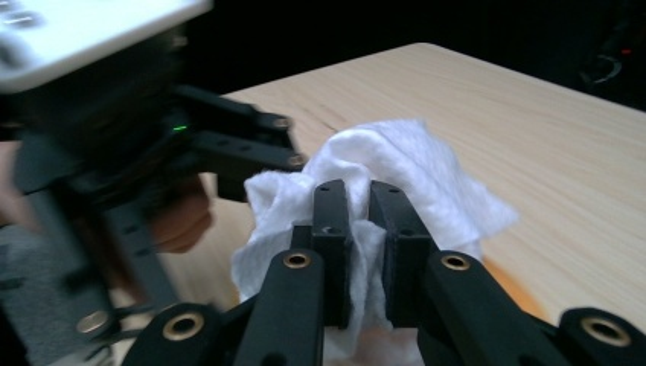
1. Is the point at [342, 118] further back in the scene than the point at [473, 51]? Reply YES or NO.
NO
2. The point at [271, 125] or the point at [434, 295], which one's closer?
The point at [434, 295] is closer.
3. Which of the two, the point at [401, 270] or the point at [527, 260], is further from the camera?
It's the point at [527, 260].
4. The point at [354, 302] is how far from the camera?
Estimated at 7.9 centimetres.
